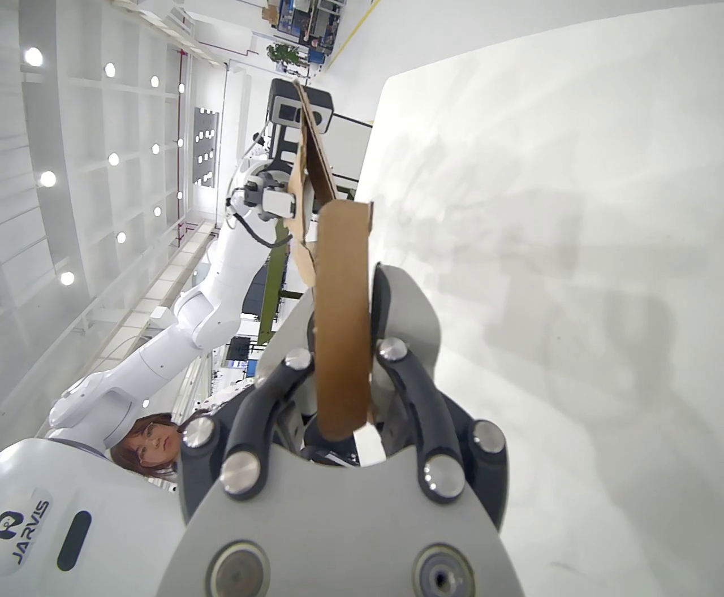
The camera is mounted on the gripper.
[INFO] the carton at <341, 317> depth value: 8.8cm
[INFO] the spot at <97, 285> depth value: 436.6cm
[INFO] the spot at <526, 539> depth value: 16.7cm
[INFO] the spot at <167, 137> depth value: 537.6cm
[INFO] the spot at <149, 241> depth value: 545.7cm
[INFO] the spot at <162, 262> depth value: 580.0cm
